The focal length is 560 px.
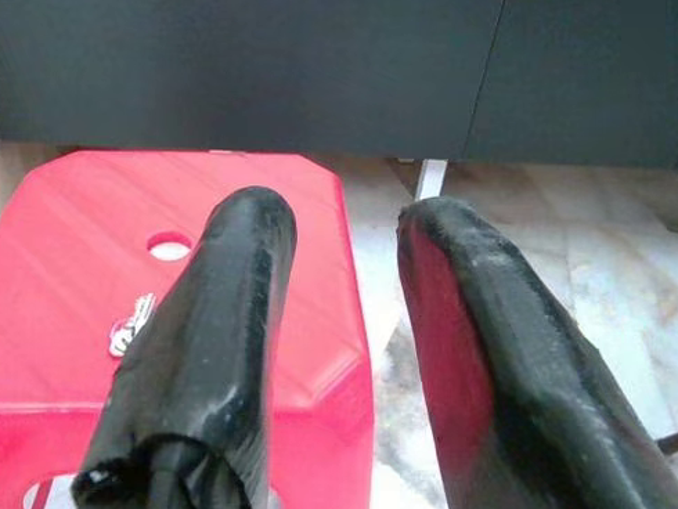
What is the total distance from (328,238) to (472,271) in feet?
1.01

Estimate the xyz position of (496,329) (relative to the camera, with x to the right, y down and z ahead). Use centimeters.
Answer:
(1.7, 0.8, 6.3)

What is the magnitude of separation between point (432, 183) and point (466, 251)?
0.96m

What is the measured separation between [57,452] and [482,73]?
727 mm

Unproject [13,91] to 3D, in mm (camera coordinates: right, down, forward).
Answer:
(-476, -237, 758)

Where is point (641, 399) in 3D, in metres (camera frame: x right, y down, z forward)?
(0.436, 0.208, 0.831)

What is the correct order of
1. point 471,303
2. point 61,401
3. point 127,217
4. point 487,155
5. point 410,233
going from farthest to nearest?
1. point 487,155
2. point 127,217
3. point 61,401
4. point 410,233
5. point 471,303

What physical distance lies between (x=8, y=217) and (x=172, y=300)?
1.249 feet

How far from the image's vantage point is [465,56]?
30.96 inches

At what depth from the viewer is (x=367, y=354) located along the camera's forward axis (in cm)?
31.3

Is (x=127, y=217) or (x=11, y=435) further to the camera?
(x=127, y=217)

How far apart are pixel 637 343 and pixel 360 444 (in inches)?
29.79

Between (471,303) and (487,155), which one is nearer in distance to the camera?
(471,303)

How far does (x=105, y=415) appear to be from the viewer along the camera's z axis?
0.06 m

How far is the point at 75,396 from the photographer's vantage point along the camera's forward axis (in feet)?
0.93

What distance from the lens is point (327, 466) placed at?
31.6 cm

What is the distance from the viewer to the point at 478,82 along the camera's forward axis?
815 mm

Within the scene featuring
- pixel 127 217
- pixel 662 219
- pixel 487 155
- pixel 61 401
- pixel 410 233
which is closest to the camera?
pixel 410 233

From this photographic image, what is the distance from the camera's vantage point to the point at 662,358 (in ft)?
2.94

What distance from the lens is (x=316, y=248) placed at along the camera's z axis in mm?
366

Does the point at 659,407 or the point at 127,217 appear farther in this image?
the point at 659,407

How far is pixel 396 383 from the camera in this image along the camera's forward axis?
2.666 feet

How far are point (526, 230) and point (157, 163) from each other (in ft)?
2.86
